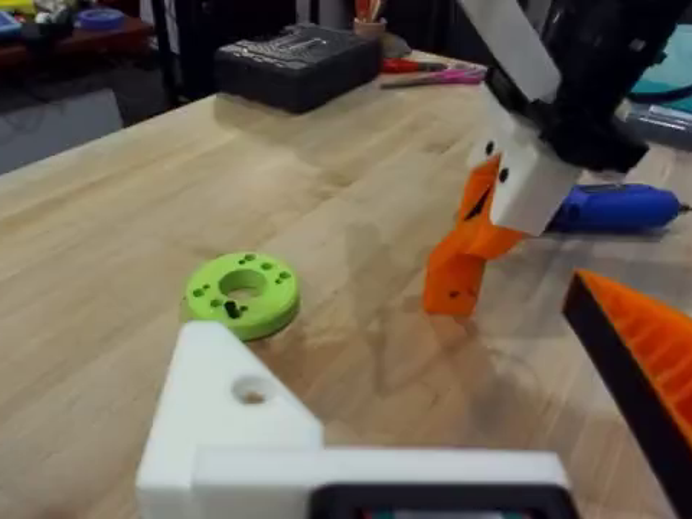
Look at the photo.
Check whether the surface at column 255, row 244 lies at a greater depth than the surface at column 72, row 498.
yes
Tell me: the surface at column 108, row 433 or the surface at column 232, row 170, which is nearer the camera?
the surface at column 108, row 433
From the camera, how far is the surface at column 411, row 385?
367 mm
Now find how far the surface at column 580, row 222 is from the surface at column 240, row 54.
520 mm
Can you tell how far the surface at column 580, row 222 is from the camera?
520 mm
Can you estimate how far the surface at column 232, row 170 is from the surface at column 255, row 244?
150 mm
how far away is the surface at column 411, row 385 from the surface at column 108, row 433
200 mm
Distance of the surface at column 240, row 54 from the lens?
758 mm
